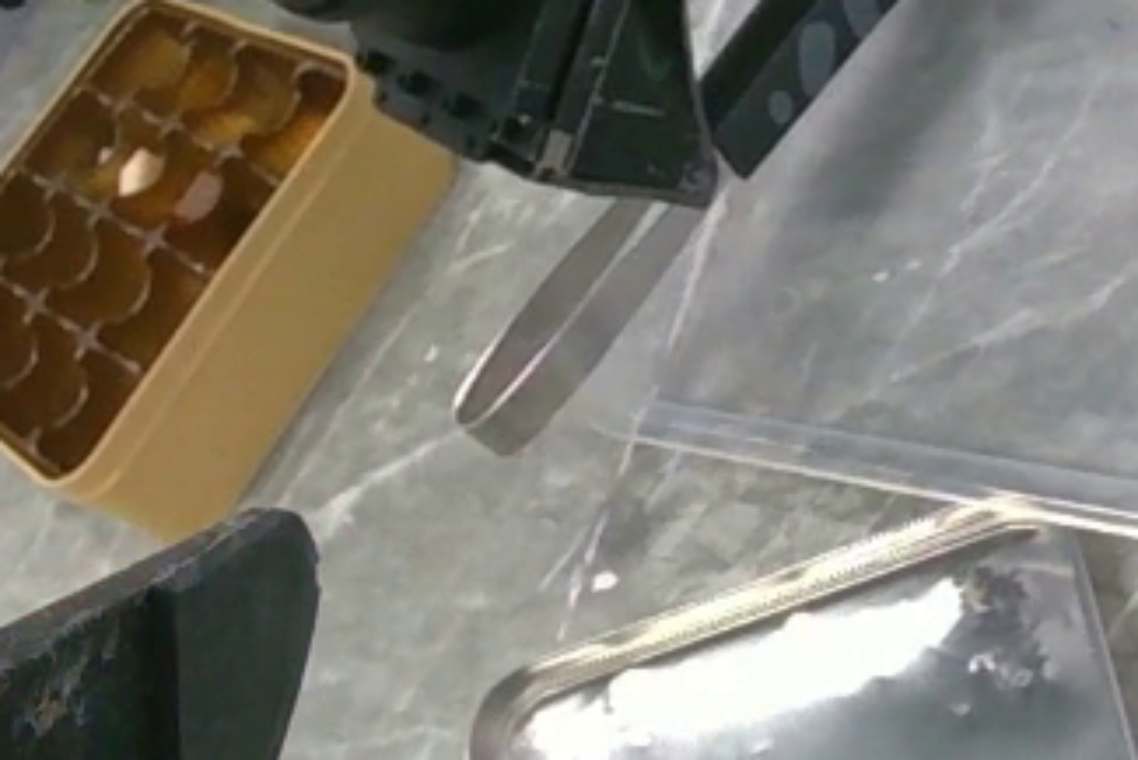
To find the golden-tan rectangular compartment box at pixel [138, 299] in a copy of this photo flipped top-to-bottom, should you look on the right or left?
left
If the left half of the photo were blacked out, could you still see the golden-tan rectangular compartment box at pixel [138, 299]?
no
